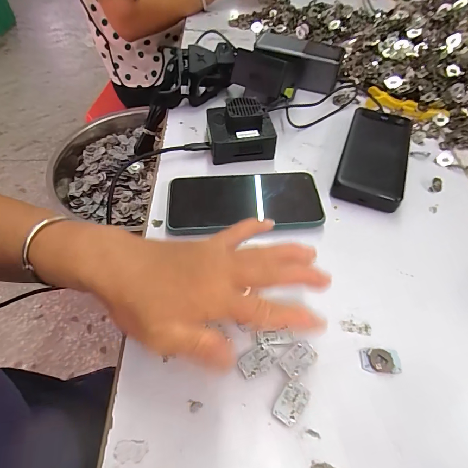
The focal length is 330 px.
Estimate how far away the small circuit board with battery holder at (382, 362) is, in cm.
25.8
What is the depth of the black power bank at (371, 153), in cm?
39.0
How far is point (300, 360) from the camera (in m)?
0.252
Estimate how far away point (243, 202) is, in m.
0.342
